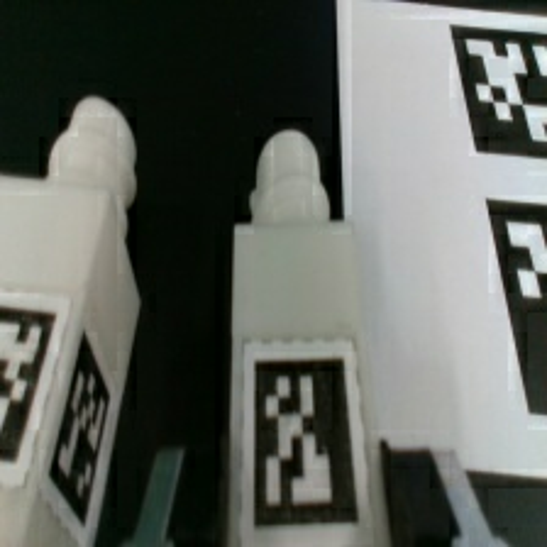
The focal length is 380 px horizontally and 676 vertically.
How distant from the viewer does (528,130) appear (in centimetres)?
15.6

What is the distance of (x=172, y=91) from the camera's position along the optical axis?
160mm

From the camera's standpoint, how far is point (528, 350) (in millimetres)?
120

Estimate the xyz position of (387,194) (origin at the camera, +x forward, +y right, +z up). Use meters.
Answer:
(0.142, 0.040, 0.016)

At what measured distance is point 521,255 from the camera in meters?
0.133

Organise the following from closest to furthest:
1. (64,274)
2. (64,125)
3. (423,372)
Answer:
(64,274) < (423,372) < (64,125)

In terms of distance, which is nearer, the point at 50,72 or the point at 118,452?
the point at 118,452

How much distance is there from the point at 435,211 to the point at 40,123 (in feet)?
0.497

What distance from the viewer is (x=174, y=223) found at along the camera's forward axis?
135 mm

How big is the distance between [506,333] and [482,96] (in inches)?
2.65

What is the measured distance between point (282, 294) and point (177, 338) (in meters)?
0.051

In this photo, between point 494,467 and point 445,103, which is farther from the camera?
point 445,103

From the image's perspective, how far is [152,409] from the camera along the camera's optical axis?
11.0 centimetres

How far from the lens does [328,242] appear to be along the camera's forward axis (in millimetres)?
84

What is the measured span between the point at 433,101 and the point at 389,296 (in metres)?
0.063

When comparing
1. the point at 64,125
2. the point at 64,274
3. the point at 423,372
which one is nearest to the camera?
the point at 64,274

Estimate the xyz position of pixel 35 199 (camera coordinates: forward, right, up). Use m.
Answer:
(0.095, -0.060, 0.010)

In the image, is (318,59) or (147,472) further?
(318,59)

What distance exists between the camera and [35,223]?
93mm

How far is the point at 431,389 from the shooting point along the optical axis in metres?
0.115

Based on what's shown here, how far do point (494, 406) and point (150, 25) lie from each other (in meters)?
0.160

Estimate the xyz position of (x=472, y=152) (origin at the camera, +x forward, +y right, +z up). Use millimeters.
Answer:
(151, 76, 26)

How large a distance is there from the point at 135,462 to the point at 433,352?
0.089m
